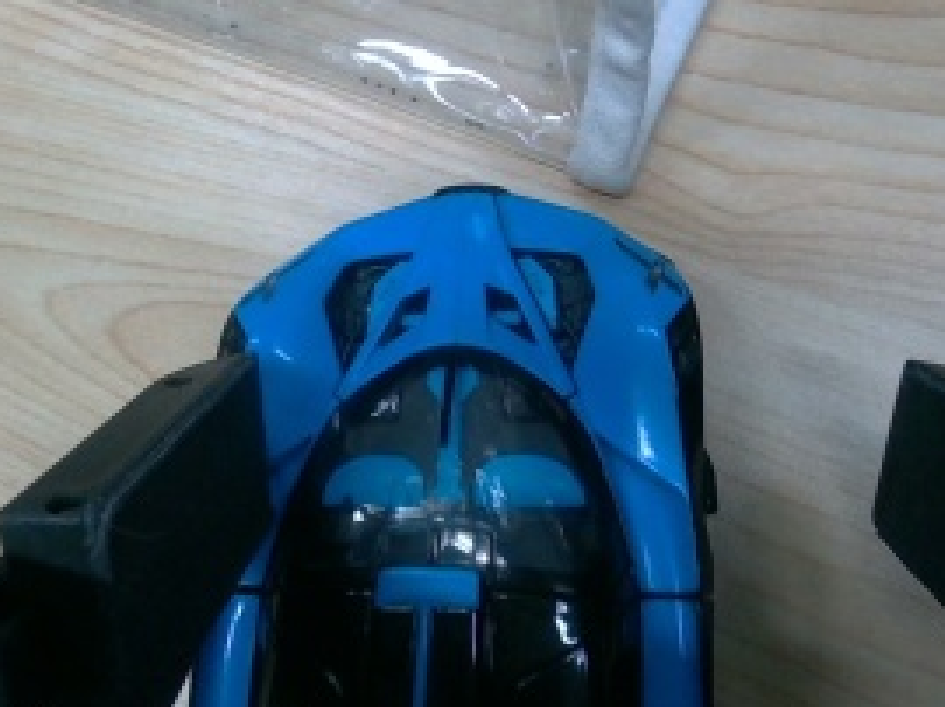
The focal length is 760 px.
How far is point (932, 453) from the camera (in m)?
0.08
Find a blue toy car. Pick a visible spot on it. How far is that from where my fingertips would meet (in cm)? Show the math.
Where the fingertips would meet: pixel (555, 407), depth ≈ 11.2 cm
Blue toy car: pixel (463, 635), depth ≈ 7.4 cm
Ahead = object depth - fingertip depth = 7.4 - 11.2 = -3.8 cm
Right of the fingertips ≈ -1.2 cm
Down from the fingertips ≈ 2.0 cm
Straight-line distance = √(ahead² + right² + down²) = √((-3.8)² + (-1.2)² + 2.0²) = 4.5 cm
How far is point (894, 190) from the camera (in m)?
0.13
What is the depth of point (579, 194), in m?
0.14
